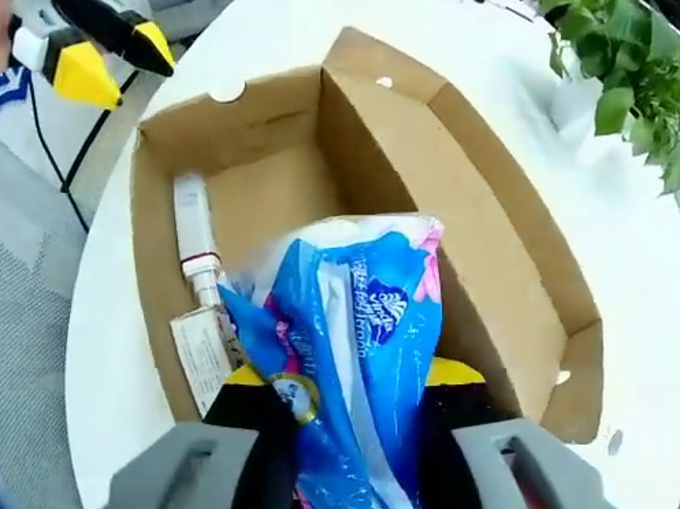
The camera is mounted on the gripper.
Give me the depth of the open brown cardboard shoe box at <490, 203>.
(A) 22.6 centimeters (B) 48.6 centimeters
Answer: A
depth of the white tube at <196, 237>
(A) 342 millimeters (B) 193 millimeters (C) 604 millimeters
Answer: B
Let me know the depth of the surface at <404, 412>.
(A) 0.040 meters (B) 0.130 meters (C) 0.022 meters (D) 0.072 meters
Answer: D
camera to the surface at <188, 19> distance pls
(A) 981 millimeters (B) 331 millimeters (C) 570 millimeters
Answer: A
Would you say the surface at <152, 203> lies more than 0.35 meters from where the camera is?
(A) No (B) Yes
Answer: A
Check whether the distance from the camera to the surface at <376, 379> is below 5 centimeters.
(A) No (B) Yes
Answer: A
